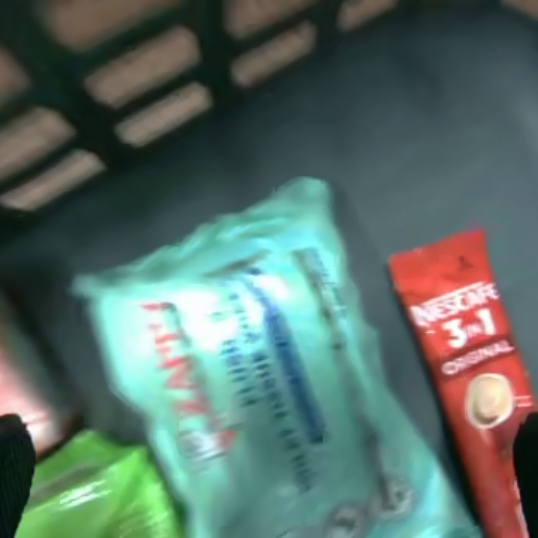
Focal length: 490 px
Q: which direction does the green packet at [97, 493] need to be dragged to reach the teal packet at [236, 335], right or left?
(1) left (2) right
A: 2
Q: In the photo, compared with the teal packet at [236, 335], is the green packet at [97, 493] down or up?
(1) down (2) up
A: 1
Q: Would the fingertips overshoot the teal packet at [236, 335] if the gripper advanced 2.6 inches?
(1) Yes (2) No
A: 1
